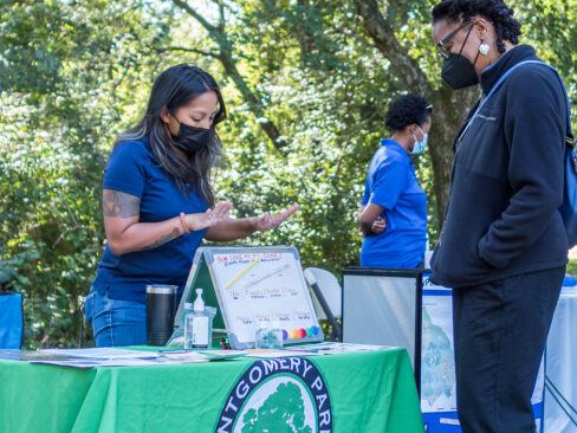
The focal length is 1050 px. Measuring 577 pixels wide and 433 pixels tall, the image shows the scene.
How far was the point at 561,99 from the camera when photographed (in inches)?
151

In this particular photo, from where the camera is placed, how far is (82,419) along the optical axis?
10.7 feet

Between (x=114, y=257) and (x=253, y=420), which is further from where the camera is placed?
(x=114, y=257)

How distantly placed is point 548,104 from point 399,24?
12.9 metres

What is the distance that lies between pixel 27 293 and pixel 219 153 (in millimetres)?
6306

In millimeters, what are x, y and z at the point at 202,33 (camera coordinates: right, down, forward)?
(-1743, -3718, 21408)

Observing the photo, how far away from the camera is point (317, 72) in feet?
52.0

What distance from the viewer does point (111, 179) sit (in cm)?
437

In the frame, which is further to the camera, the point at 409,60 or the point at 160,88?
the point at 409,60

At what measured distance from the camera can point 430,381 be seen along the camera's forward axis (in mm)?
5004

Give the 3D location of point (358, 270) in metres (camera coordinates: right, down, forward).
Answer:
(0.34, 0.26, 5.06)

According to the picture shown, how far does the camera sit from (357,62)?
16.0 meters

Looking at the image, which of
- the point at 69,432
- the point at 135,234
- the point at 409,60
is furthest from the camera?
the point at 409,60

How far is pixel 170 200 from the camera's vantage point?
4.48m

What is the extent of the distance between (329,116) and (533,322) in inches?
473

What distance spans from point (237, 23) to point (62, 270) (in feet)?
23.9

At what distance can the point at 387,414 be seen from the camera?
422cm

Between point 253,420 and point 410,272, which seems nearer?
point 253,420

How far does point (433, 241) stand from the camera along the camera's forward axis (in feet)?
48.4

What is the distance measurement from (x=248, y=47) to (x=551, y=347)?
11.3 m

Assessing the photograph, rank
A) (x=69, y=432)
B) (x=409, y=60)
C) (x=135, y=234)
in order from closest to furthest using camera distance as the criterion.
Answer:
(x=69, y=432) < (x=135, y=234) < (x=409, y=60)

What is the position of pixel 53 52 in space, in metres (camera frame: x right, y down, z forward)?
(-2.49, -1.74, 11.19)

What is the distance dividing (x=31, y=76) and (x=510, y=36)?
769cm
